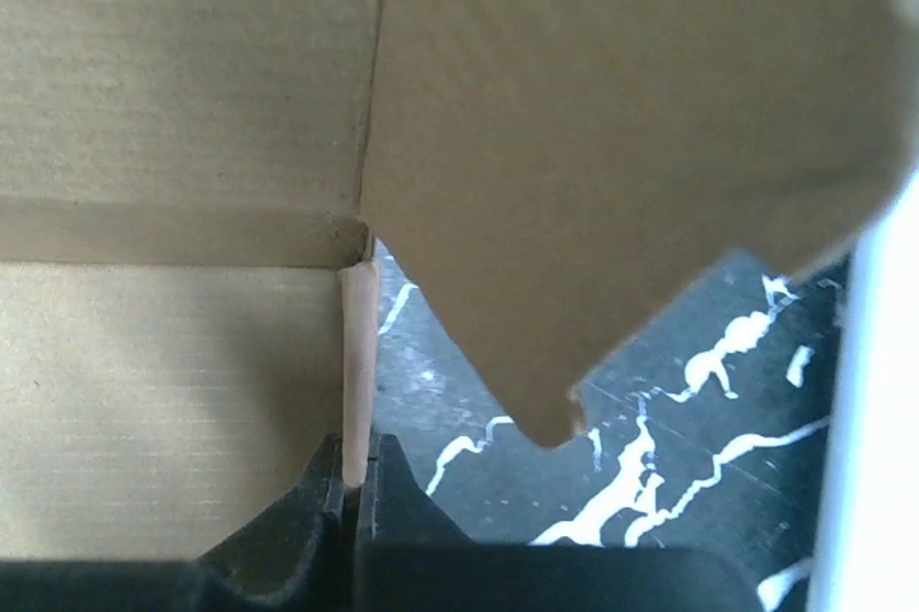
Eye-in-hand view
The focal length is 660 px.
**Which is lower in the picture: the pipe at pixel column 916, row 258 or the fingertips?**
the fingertips

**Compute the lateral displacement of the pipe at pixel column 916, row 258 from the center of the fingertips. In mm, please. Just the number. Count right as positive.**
137

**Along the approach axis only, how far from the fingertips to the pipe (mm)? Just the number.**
40

